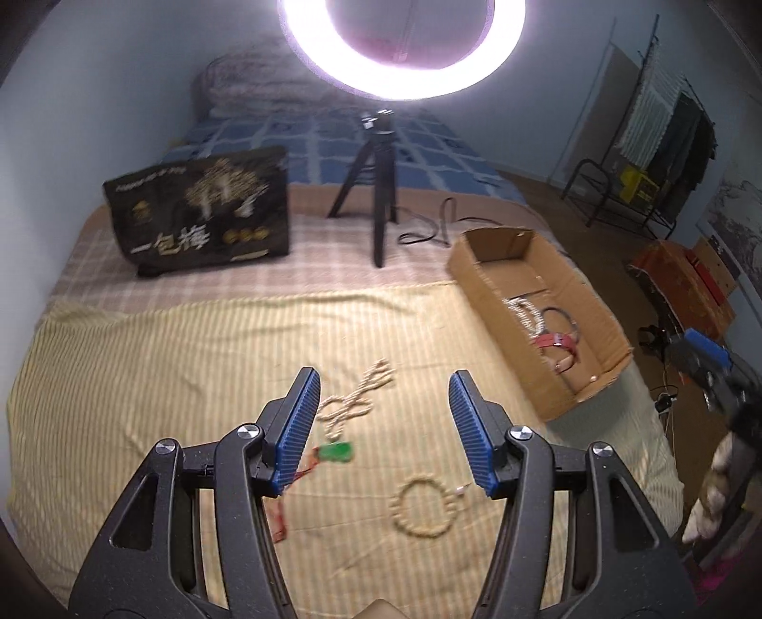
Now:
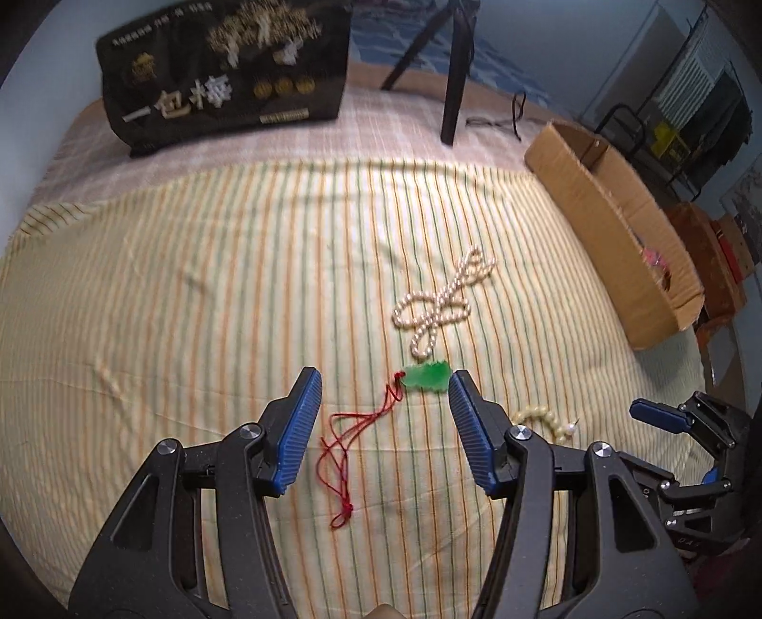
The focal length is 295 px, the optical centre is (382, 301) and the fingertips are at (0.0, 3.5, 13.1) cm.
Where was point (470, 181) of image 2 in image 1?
[385, 304]
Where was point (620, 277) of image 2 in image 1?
[522, 363]
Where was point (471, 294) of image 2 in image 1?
[374, 395]
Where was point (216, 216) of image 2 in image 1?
[204, 340]
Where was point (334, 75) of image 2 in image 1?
[281, 223]
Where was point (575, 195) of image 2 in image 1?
[481, 297]
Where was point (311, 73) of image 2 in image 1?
[264, 223]
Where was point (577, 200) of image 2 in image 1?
[484, 302]
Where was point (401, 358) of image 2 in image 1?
[319, 439]
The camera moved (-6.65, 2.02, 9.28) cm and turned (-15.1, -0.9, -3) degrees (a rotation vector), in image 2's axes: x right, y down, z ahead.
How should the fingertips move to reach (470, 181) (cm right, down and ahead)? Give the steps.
Match in image 1: (385, 304)
Lens distortion: too large to triangulate
Estimated depth: about 23.7 cm
Right of the camera: about 7.8 cm
Down from the camera: about -10.6 cm
Offset = (right, down, depth) - fingertips = (7.8, -10.6, 23.7) - (0.0, 3.5, 13.1) = (7.8, -14.1, 10.6) cm
Between the fingers? no
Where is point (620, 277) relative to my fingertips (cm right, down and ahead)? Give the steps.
Match in image 1: (522, 363)
Lens distortion: too large to triangulate
Estimated depth: about 20.8 cm
Right of the camera: about 22.4 cm
Down from the camera: about -2.3 cm
Offset = (right, down, depth) - fingertips = (22.4, -2.3, 20.8) - (0.0, 3.5, 13.1) = (22.4, -5.8, 7.7) cm
Between the fingers? no
